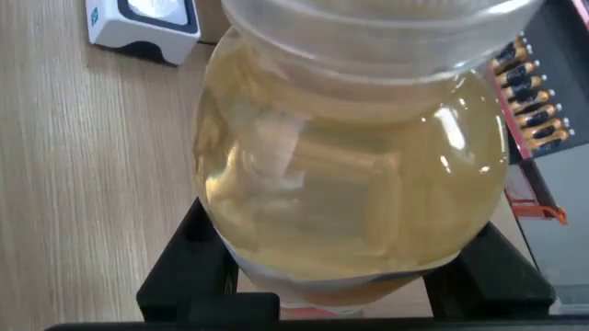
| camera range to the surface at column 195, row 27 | 15 in |
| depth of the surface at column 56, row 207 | 11 in |
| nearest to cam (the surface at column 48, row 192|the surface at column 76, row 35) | the surface at column 48, row 192 |
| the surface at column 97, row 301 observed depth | 11 in |
